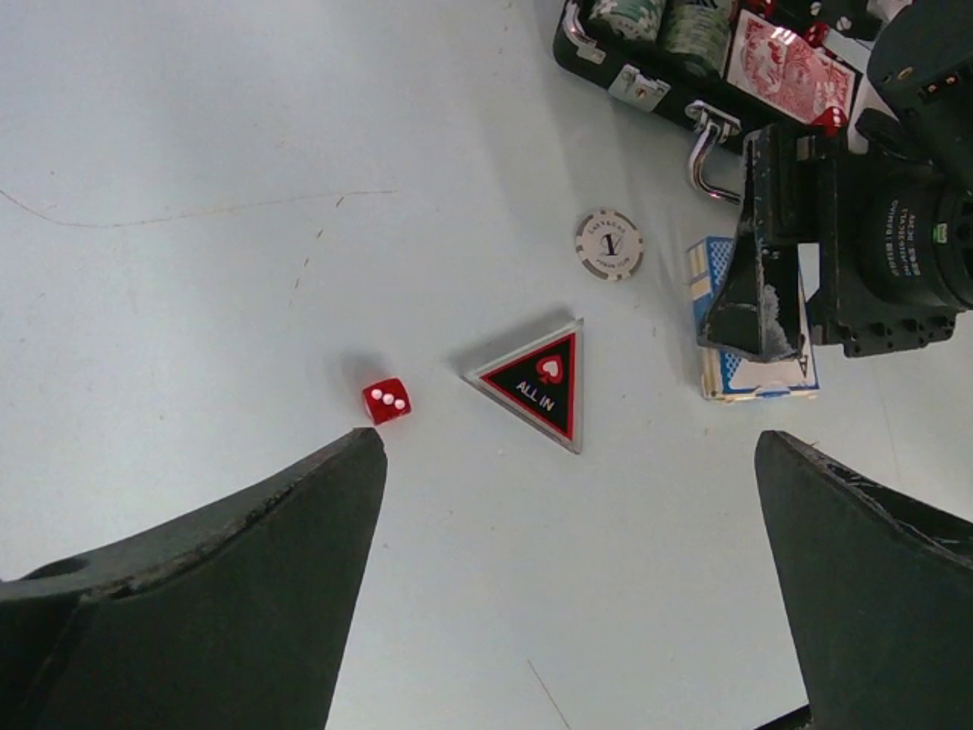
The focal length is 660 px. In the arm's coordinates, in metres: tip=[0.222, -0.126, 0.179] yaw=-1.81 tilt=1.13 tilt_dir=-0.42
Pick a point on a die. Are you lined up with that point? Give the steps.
Die: pixel (388, 406)
Where the gripper would land, going straight down: (437, 477)
Offset right in the image ~ -0.026 m
Offset up in the image ~ 0.030 m
Image right, in the arm's axes = (cos(yaw), sin(yaw)) = (cos(-1.81), sin(-1.81)) = (-0.237, -0.972)
Image up, in the arm's axes = (-sin(yaw), cos(yaw)) = (0.972, -0.237)
Move = offset right * image right + offset up * image up = -0.026 * (-0.237, -0.972) + 0.030 * (0.972, -0.237) = (0.035, 0.018) m
New position = tip + move = (0.222, -0.126) + (0.035, 0.018) = (0.257, -0.108) m
Distance to move = sqrt(0.035**2 + 0.018**2) = 0.039 m
Lined up (within 0.02 m)? 0.039 >= 0.02, so no
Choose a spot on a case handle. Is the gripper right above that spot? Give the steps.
Case handle: pixel (715, 122)
Where the gripper would land, going straight down: (437, 477)
Offset right in the image ~ 0.141 m
Offset up in the image ~ 0.199 m
Image right, in the arm's axes = (cos(yaw), sin(yaw)) = (cos(-1.81), sin(-1.81)) = (-0.237, -0.972)
Image up, in the arm's axes = (-sin(yaw), cos(yaw)) = (0.972, -0.237)
Move = offset right * image right + offset up * image up = 0.141 * (-0.237, -0.972) + 0.199 * (0.972, -0.237) = (0.160, -0.184) m
New position = tip + move = (0.222, -0.126) + (0.160, -0.184) = (0.382, -0.310) m
Distance to move = sqrt(0.160**2 + (-0.184)**2) = 0.244 m
Lined up (within 0.02 m)? 0.244 >= 0.02, so no
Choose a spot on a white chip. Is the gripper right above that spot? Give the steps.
White chip: pixel (608, 236)
Where the gripper would land, going straight down: (437, 477)
Offset right in the image ~ 0.088 m
Offset up in the image ~ 0.134 m
Image right, in the arm's axes = (cos(yaw), sin(yaw)) = (cos(-1.81), sin(-1.81)) = (-0.237, -0.972)
Image up, in the arm's axes = (-sin(yaw), cos(yaw)) = (0.972, -0.237)
Move = offset right * image right + offset up * image up = 0.088 * (-0.237, -0.972) + 0.134 * (0.972, -0.237) = (0.109, -0.117) m
New position = tip + move = (0.222, -0.126) + (0.109, -0.117) = (0.331, -0.243) m
Distance to move = sqrt(0.109**2 + (-0.117)**2) = 0.160 m
Lined up (within 0.02 m)? 0.160 >= 0.02, so no
